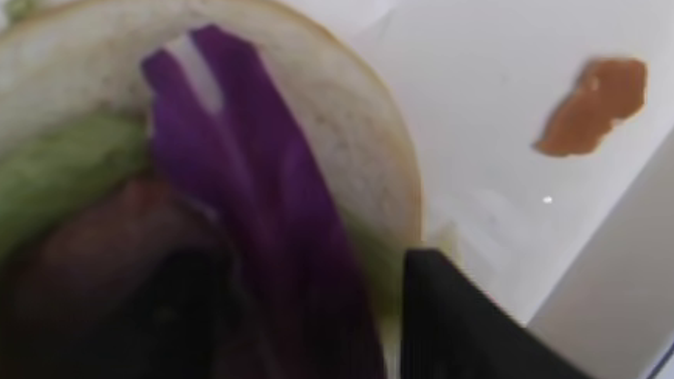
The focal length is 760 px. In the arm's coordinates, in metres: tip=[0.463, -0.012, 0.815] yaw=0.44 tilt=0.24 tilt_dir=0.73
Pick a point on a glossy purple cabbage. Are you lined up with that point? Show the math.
Glossy purple cabbage: at (267, 308)
Where the gripper would land: (308, 305)
Offset right in the picture ≈ -0.009 m
Offset up in the picture ≈ 0.005 m
Picture right, in the arm's axes = (cos(yaw), sin(yaw)) = (cos(0.44), sin(0.44)) = (0.905, 0.426)
Picture up, in the arm's axes = (-sin(yaw), cos(yaw)) = (-0.426, 0.905)
Move = offset right × picture right + offset up × picture up = -0.009 × (0.905, 0.426) + 0.005 × (-0.426, 0.905) = (-0.010, 0.001) m
Goal = tip + move = (0.463, -0.012) + (-0.010, 0.001) = (0.453, -0.011) m
Distance to move = √((-0.010)² + 0.001²) = 0.010 m
Lined up (within 0.02 m)? 0.010 < 0.02, so yes
